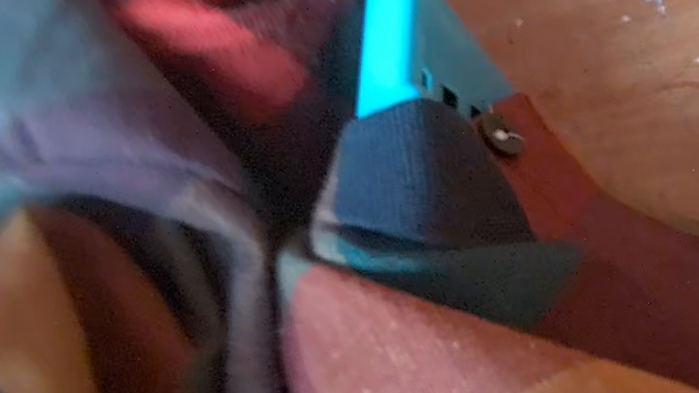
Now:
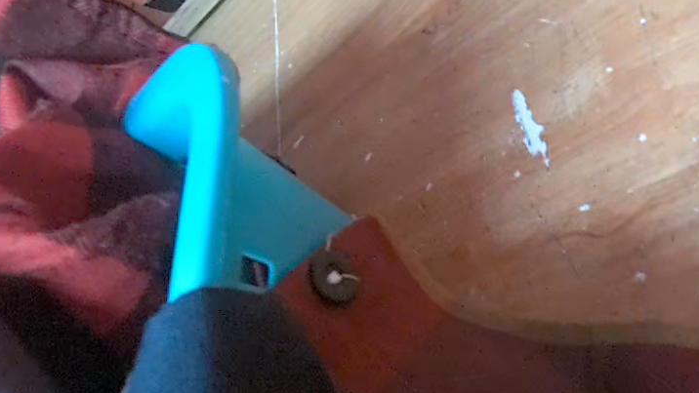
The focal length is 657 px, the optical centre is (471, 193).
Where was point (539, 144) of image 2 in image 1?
out of view
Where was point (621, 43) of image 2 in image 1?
out of view
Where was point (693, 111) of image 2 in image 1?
out of view
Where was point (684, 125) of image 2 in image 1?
out of view
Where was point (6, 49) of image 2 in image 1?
out of view
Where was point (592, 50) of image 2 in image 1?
out of view
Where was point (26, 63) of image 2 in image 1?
out of view
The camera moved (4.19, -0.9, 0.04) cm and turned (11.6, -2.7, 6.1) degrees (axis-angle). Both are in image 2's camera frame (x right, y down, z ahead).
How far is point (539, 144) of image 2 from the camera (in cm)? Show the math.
In image 1: out of view, so can't triangulate
Depth by eye ≈ 21.4 cm
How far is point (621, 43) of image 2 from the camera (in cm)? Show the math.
In image 1: out of view, so can't triangulate
Depth by eye ≈ 20.0 cm
